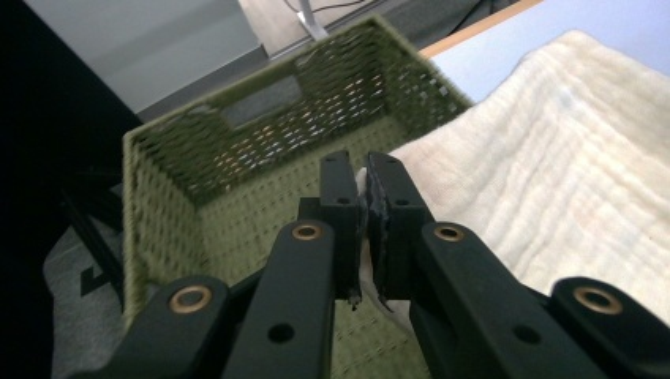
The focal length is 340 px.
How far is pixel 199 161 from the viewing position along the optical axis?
0.37 metres

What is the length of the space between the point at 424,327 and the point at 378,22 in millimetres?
298

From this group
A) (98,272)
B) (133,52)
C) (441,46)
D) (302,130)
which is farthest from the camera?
(133,52)

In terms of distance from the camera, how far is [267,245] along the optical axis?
1.125 feet

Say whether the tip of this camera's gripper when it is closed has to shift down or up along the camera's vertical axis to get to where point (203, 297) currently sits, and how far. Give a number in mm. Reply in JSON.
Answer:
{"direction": "down", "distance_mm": 24}

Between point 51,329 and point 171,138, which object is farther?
point 51,329

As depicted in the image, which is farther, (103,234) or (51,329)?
(103,234)

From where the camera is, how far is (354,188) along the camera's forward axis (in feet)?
0.30

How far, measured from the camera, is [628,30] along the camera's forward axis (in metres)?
0.38

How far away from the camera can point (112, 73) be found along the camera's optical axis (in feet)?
4.71

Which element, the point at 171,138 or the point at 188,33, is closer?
the point at 171,138

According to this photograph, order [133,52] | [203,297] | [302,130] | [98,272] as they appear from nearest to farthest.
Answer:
1. [203,297]
2. [302,130]
3. [98,272]
4. [133,52]

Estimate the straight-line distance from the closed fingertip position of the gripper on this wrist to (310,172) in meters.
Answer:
0.28

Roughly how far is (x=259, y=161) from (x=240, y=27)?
1.37 m

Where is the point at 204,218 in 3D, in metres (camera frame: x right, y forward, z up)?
(-0.146, 0.383, -0.032)

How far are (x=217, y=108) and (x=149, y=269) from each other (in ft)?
0.52

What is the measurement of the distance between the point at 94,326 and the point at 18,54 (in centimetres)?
82.4

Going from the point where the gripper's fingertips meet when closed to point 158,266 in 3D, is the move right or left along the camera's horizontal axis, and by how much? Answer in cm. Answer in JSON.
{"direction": "left", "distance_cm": 14.0}

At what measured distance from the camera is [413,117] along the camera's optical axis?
33.6 cm

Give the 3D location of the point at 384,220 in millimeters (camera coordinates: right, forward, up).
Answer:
(12, 84, -7)

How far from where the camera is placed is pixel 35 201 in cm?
106.9

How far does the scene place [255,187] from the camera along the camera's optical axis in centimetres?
38.9

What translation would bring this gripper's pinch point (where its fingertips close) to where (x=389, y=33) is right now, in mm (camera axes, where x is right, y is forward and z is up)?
(42, 189, 131)

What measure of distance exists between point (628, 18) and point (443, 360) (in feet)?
1.66

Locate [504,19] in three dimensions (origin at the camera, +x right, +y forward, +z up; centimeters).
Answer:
(22.0, 44.1, 22.0)

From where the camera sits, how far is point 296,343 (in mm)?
49

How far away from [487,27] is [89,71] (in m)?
1.02
